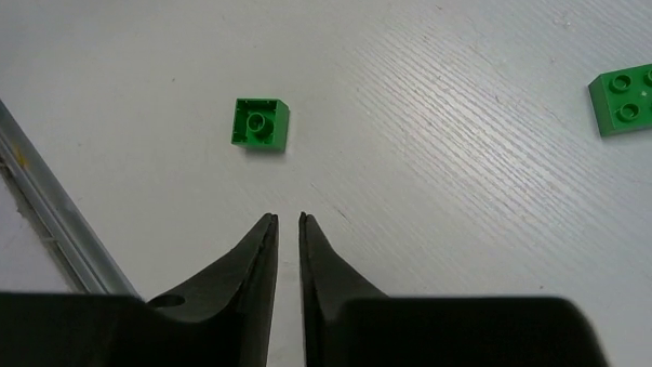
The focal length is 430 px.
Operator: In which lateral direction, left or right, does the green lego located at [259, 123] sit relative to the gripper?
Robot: Looks like left.
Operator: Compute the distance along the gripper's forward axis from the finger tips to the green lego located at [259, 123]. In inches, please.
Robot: The green lego located at [259, 123]: 5.4 in.
